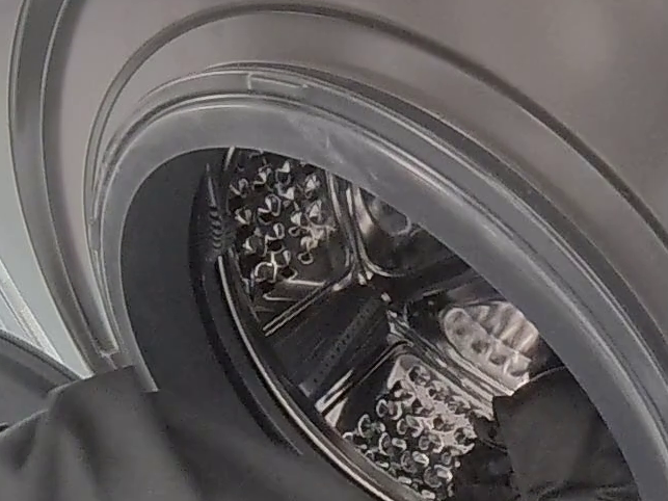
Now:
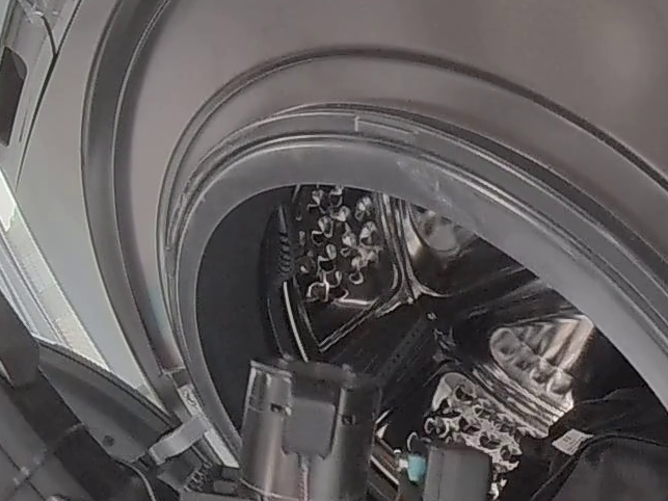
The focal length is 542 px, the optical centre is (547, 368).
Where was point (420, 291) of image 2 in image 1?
[373, 272]
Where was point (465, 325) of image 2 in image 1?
[419, 306]
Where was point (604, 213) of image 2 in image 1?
[507, 169]
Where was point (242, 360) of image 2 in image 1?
[176, 339]
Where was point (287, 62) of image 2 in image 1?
[196, 24]
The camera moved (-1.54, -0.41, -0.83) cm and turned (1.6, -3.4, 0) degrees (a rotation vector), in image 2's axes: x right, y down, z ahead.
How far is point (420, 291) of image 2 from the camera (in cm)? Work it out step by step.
In image 1: (373, 272)
Lens distortion: too large to triangulate
Depth ~ 57.9 cm
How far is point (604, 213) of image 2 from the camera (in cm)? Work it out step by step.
In image 1: (507, 169)
Lens distortion: too large to triangulate
Depth ~ 12.7 cm
